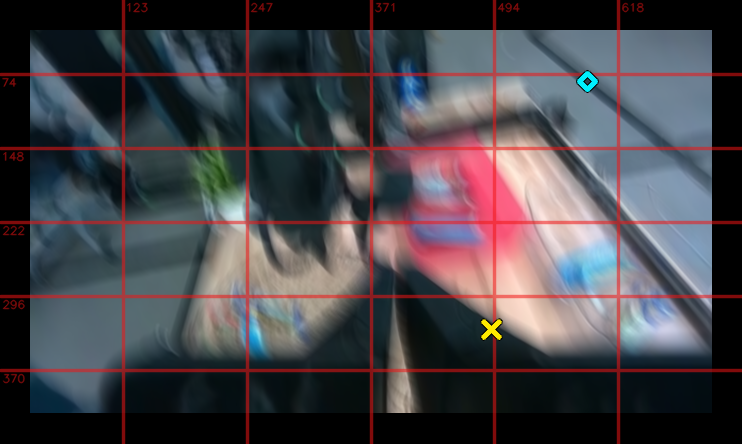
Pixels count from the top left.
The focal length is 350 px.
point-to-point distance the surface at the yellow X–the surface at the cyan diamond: 2.91 meters
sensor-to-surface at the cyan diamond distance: 2.37 meters
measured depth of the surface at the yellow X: 0.06 meters
